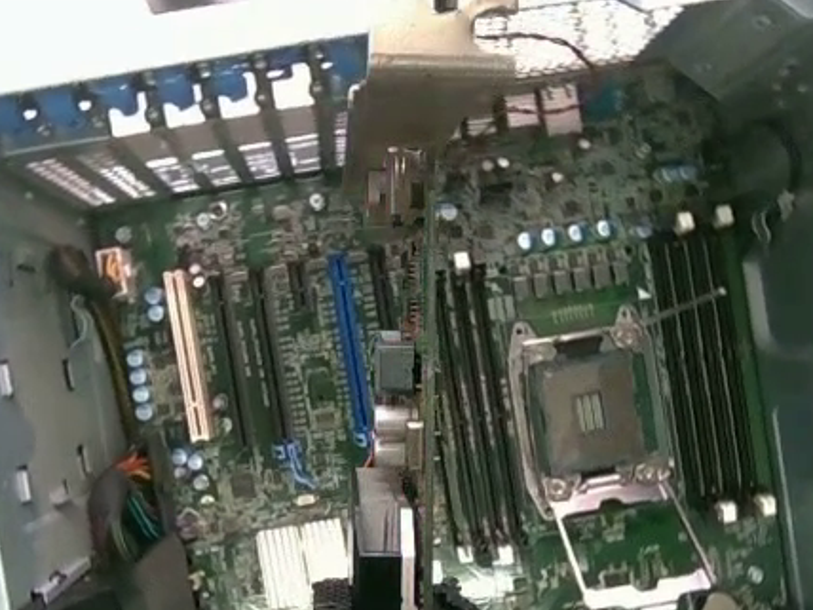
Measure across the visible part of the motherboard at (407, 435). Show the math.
Real span ≈ 30.2 cm
Opposite edges: (174, 479), (753, 371)
Apparent span = √((753 − 174)² + (479 − 371)²) = 589 px
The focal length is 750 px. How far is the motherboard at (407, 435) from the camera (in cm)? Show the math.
Distance = focal length × real span / apparent span = 750 × 30.2 / 589 = 38.5 cm
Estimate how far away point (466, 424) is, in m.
0.382
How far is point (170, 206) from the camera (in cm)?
38.0
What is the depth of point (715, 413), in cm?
38.2
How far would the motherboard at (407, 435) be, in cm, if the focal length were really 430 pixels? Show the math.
Distance = focal length × real span / apparent span = 430 × 30.2 / 589 = 22.0 cm
